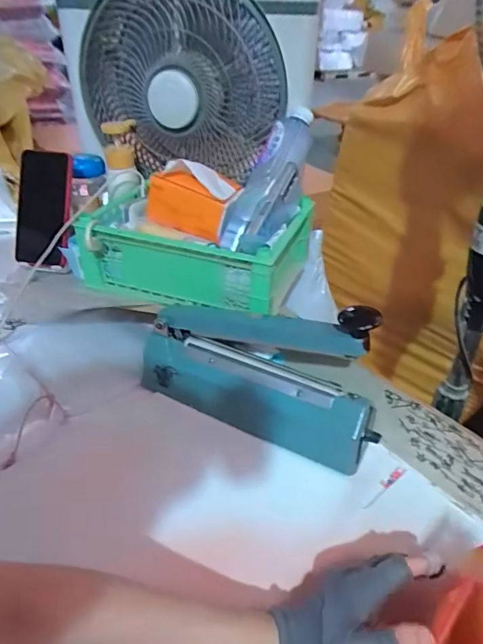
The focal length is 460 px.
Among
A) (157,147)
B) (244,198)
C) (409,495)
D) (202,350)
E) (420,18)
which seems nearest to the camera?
(409,495)

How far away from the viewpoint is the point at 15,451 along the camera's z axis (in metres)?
0.54

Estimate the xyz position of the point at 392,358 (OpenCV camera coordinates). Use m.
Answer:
(0.344, 0.083, 1.049)

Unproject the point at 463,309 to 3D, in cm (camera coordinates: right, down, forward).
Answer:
(28.1, -1.6, 58.3)

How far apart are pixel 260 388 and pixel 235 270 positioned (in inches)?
5.84

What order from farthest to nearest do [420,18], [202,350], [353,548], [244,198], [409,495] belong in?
[420,18] > [244,198] > [202,350] > [409,495] > [353,548]

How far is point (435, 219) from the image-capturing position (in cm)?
85.9

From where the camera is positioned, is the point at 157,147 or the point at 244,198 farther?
the point at 157,147

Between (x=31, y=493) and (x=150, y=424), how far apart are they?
0.16 meters

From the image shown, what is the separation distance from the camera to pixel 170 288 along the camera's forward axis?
0.63 meters

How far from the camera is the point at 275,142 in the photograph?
25.29 inches

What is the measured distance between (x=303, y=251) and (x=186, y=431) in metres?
0.32

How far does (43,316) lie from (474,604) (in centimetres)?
62.3

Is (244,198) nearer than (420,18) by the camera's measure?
Yes

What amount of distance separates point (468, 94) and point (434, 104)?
57mm

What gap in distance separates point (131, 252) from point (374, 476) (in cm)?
42.1

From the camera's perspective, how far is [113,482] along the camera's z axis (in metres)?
0.55

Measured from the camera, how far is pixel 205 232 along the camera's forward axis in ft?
2.20

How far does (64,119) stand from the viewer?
2334 millimetres

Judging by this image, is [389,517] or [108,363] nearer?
[389,517]

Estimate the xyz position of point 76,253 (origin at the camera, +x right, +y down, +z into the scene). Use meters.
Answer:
(-0.232, -0.096, 0.651)

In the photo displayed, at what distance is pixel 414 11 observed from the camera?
891mm

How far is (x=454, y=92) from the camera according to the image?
0.77 meters
